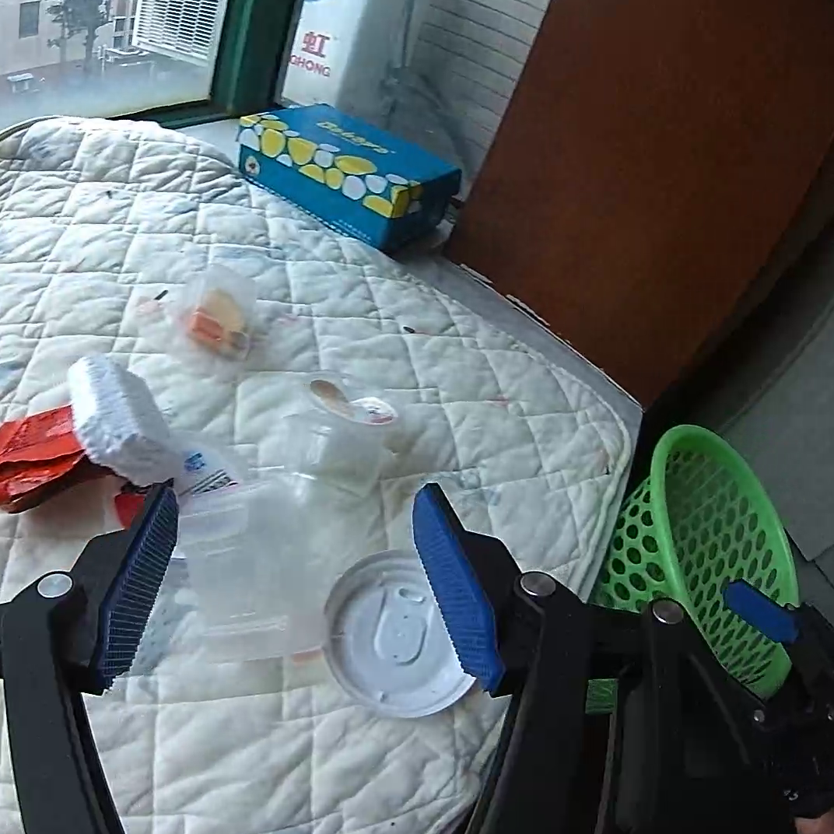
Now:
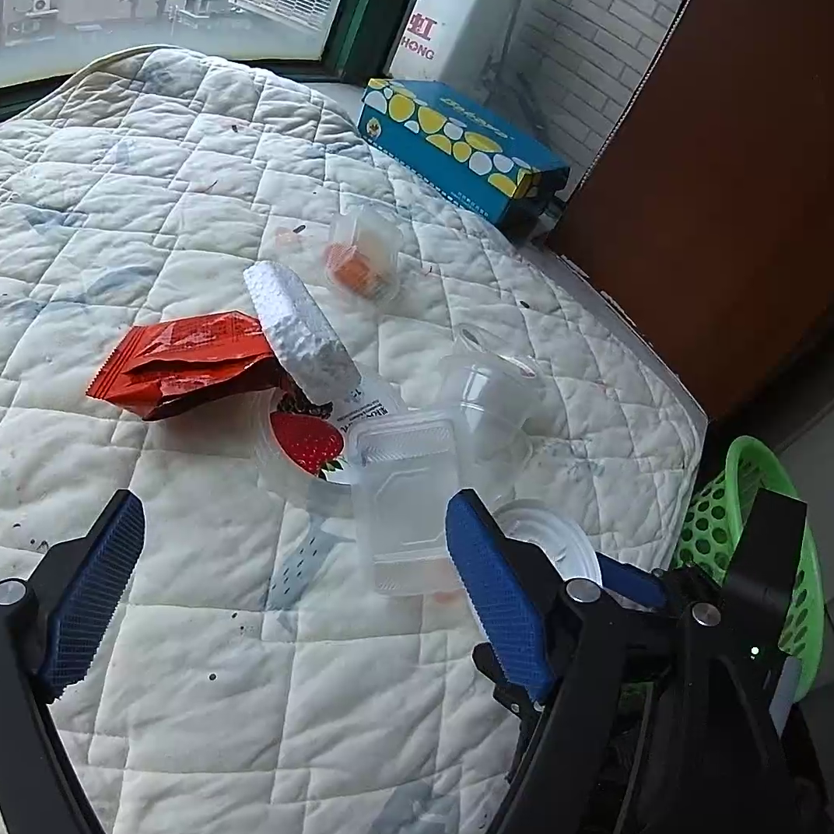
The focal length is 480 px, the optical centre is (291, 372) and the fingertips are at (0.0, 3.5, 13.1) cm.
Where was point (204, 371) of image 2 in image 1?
[45, 467]
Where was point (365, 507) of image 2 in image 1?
[193, 583]
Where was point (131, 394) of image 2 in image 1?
out of view
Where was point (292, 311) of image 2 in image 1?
[98, 410]
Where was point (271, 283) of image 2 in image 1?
[84, 382]
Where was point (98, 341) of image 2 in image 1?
out of view
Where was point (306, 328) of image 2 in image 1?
[109, 426]
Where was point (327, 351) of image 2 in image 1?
[132, 444]
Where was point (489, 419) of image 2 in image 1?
[338, 476]
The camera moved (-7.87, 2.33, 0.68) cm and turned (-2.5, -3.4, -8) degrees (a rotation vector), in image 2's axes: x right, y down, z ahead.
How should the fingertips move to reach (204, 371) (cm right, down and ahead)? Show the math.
Match in image 1: (45, 467)
Lens distortion: too large to triangulate
Depth by eye ~ 22.6 cm
Right of the camera = (x - centre x) * depth / focal length = (204 - 291) * 22.6 / 480 = -4.1 cm
Down from the camera = (y - centre y) * depth / focal length = (371 - 372) * 22.6 / 480 = 0.0 cm
Offset = (right, down, depth) - fingertips = (-4.1, 0.0, 22.6) - (0.0, 3.5, 13.1) = (-4.1, -3.5, 9.5) cm
Would the fingertips close on that exact spot? no
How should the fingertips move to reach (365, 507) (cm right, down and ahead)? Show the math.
Match in image 1: (193, 583)
Lens distortion: too large to triangulate
Depth by eye ~ 20.7 cm
Right of the camera ~ 3.3 cm
Down from the camera ~ 6.0 cm
Offset = (right, down, depth) - fingertips = (3.3, 6.0, 20.7) - (0.0, 3.5, 13.1) = (3.3, 2.5, 7.6) cm
Would the fingertips close on that exact spot? no
